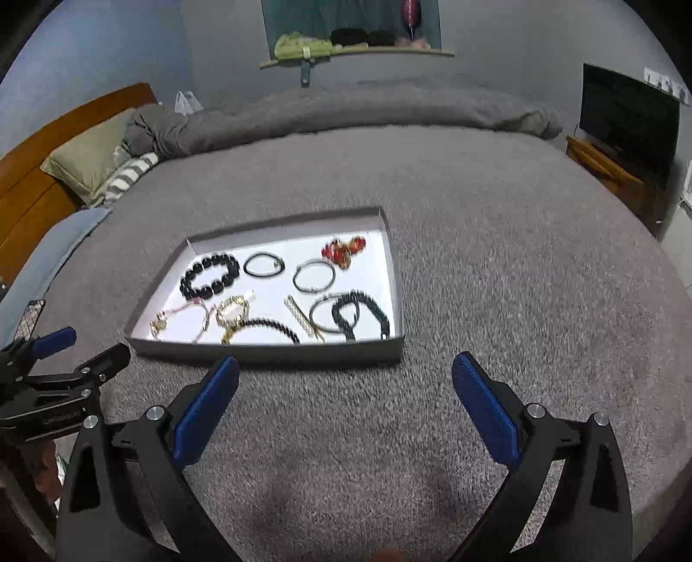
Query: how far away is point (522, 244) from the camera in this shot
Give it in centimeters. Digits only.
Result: 27.5
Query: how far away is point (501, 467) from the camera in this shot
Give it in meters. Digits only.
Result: 0.137
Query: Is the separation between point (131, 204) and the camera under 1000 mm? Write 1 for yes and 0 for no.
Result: 1
